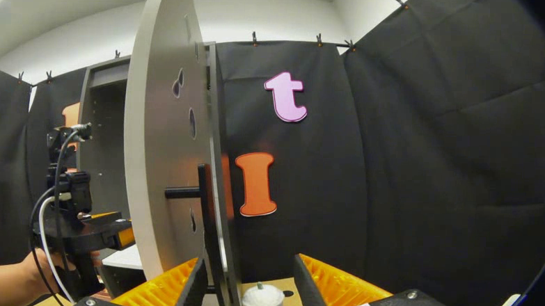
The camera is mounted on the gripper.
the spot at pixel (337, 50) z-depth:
47 in.
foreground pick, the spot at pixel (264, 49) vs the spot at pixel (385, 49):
The spot at pixel (385, 49).
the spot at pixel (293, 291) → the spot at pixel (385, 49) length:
55 in.
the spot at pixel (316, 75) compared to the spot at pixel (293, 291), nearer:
The spot at pixel (293, 291).
